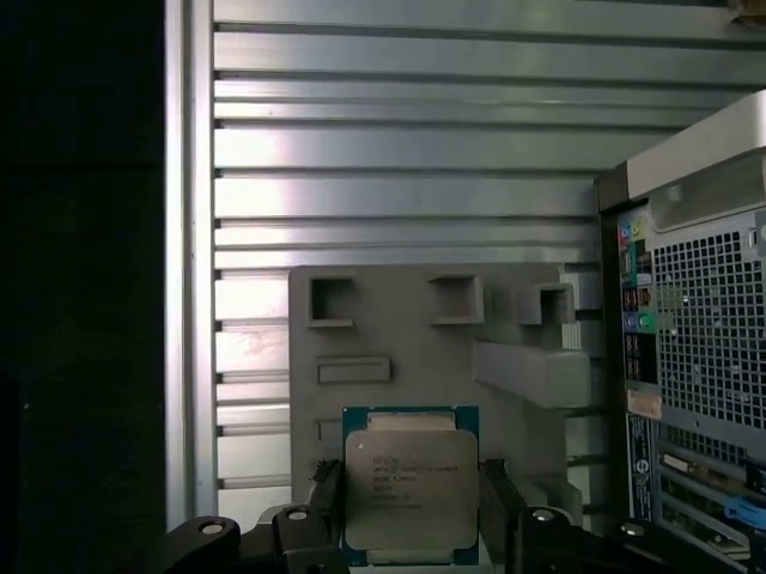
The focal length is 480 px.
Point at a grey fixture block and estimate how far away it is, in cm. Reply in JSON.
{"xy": [552, 379], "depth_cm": 23.6}
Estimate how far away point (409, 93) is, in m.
0.388
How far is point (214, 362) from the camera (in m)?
0.362
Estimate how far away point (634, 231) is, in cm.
35.9
